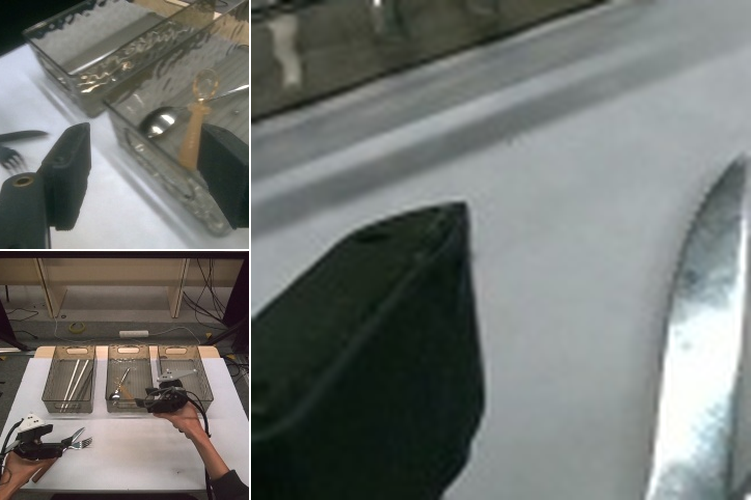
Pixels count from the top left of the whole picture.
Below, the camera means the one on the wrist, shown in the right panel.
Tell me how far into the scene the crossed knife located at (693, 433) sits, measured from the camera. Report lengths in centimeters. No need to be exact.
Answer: Looks like 18 centimeters.
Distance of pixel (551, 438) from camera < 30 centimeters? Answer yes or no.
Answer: yes
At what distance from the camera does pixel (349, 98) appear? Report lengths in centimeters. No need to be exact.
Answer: Estimated at 23 centimeters.
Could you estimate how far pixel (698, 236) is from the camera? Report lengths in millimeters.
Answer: Roughly 204 millimeters from the viewpoint.
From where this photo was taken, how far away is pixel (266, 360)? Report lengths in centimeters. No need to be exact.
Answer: Looks like 8 centimeters.
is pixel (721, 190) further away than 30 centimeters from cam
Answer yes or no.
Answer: no
